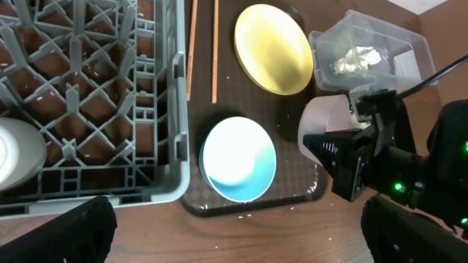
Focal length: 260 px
From the viewpoint of this photo, the grey dish rack is 32.3 cm away.
The estimated width of the light blue bowl is 11.4 cm.
The grey dish rack at (83, 77) lies at a distance from the yellow plate at (273, 52) of about 33.3 cm.
Between the light blue bowl and the yellow plate, the nearer to the camera turns out to be the light blue bowl.
